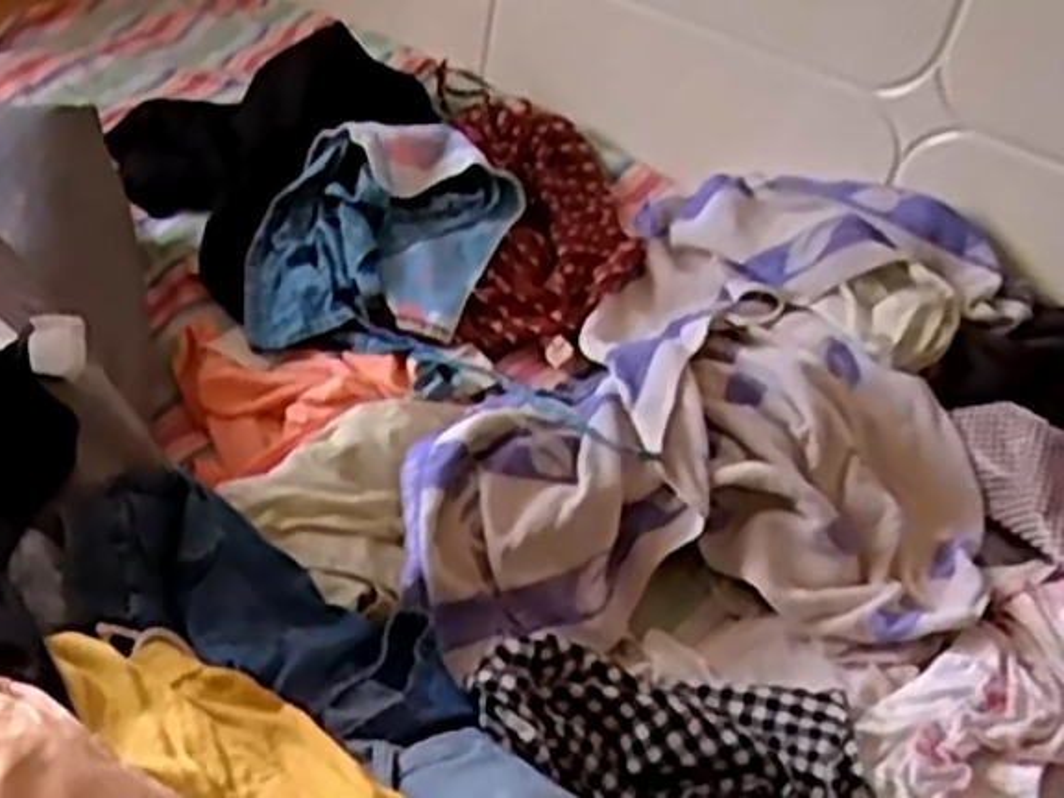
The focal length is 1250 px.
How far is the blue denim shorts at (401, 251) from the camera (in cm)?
135.0
